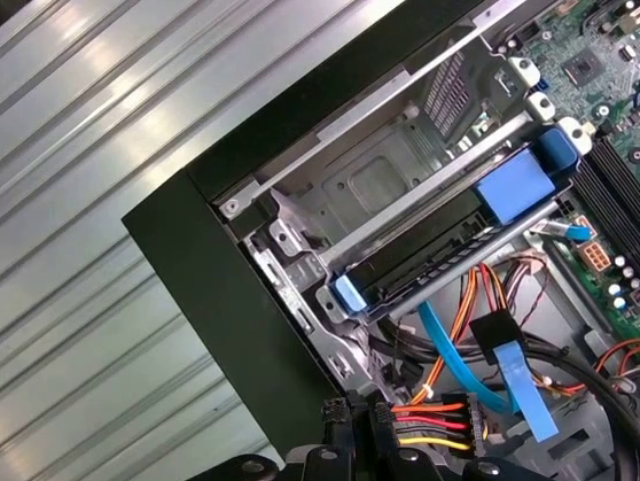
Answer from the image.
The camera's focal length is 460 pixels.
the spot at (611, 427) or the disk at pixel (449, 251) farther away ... spot at (611, 427)
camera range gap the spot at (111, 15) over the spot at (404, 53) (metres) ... 0.197
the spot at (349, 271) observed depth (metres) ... 0.199
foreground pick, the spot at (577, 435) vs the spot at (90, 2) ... spot at (577, 435)
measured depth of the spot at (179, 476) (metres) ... 0.365
